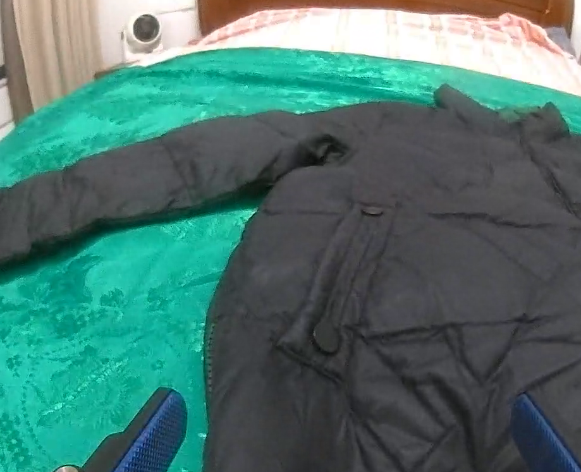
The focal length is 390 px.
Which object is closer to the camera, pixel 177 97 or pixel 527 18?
pixel 177 97

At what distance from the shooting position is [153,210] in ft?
0.995

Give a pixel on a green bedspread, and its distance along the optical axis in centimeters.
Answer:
[33,342], 21.0 centimeters

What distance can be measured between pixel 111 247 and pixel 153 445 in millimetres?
228

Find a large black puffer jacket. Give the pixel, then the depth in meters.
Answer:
[446,318], 0.173 meters

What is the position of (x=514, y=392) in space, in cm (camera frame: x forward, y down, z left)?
(13.8, 6.6, -9.5)

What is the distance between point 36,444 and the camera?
6.01 inches

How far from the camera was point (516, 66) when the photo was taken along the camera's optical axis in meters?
1.267

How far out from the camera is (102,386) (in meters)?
0.186

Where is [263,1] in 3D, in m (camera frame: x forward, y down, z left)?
(1.822, -1.244, 0.181)

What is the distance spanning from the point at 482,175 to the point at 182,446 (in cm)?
33.6

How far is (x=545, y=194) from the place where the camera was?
0.313m

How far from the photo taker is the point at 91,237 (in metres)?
0.295

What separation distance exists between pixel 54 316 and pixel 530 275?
300 millimetres

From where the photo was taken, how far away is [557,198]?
0.314m

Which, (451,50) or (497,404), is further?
(451,50)

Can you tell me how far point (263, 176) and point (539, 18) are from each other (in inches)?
78.45

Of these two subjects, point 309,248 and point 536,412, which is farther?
point 309,248

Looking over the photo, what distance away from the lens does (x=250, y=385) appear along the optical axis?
5.31 inches
